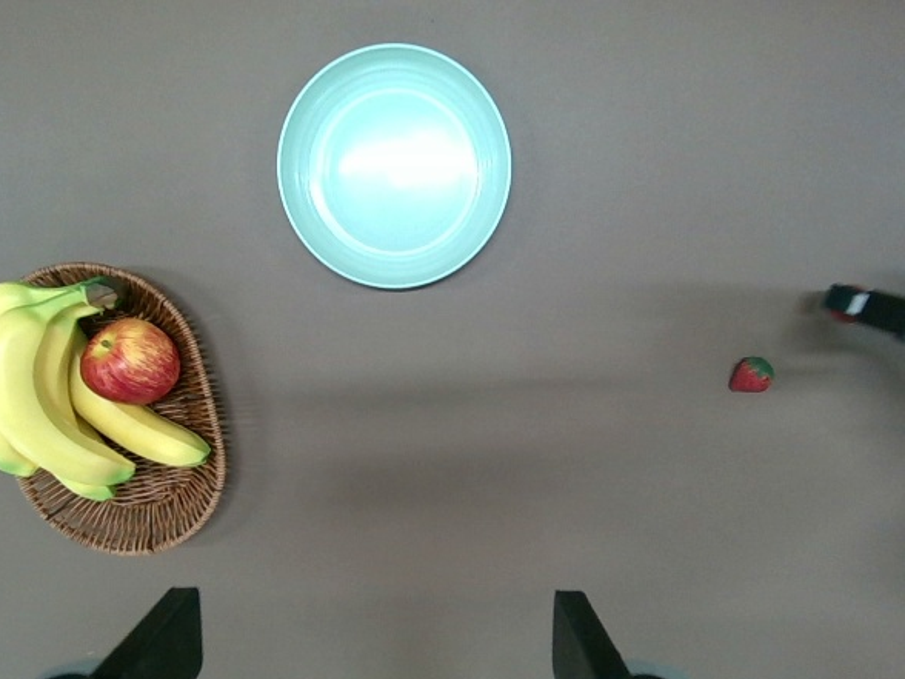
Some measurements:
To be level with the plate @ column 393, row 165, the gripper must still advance 37.2 cm.
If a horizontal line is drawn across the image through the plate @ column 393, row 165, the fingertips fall below it.
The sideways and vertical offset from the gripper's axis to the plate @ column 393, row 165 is 1.1 cm to the left and 21.3 cm up.
